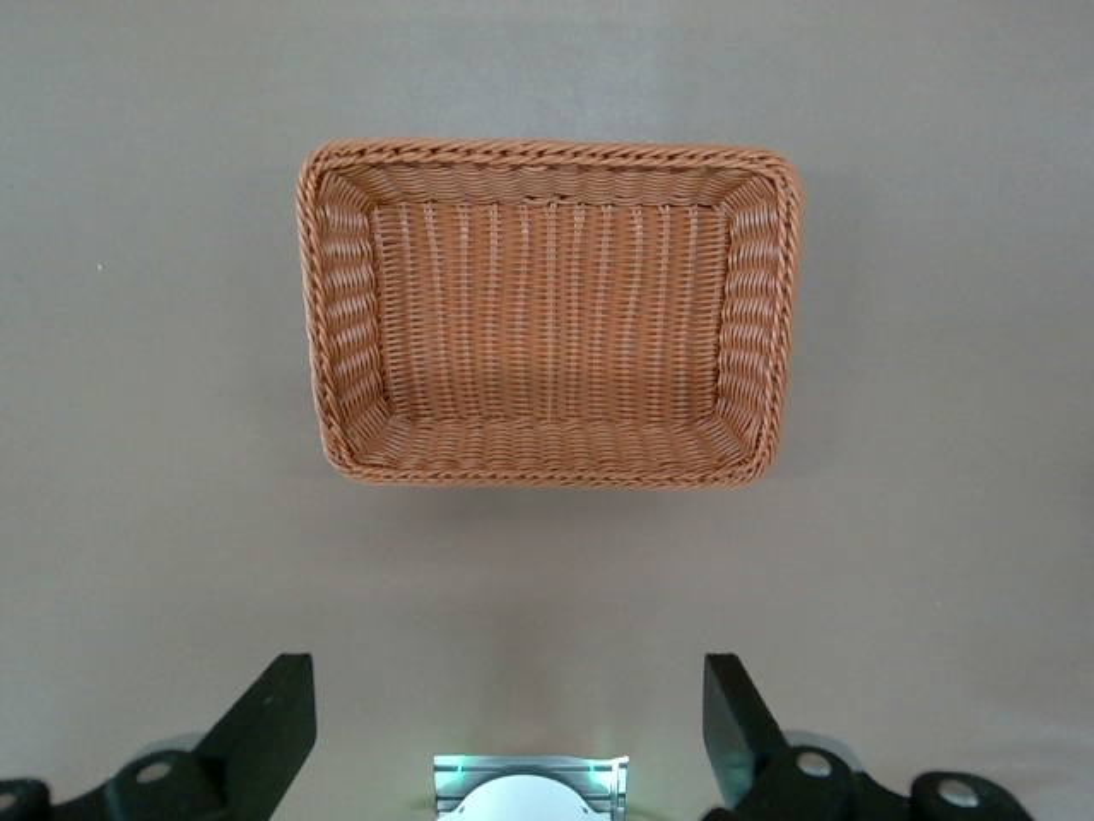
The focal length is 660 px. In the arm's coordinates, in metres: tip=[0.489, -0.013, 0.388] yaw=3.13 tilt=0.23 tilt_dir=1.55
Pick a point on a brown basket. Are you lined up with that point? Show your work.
Brown basket: at (537, 312)
Going straight down, the gripper lands at: (539, 344)
Offset right in the image ≈ -0.001 m
Offset up in the image ≈ 0.027 m
Image right, in the arm's axes = (cos(yaw), sin(yaw)) = (cos(3.13), sin(3.13)) = (-1.000, 0.012)
Image up, in the arm's axes = (-sin(yaw), cos(yaw)) = (-0.012, -1.000)
Move = offset right × image right + offset up × image up = -0.001 × (-1.000, 0.012) + 0.027 × (-0.012, -1.000) = (0.001, -0.027) m
Target = tip + move = (0.489, -0.013) + (0.001, -0.027) = (0.490, -0.040) m
Distance to move = √(0.001² + (-0.027)²) = 0.027 m
Lined up (within 0.02 m)? 0.027 ≥ 0.02, so no
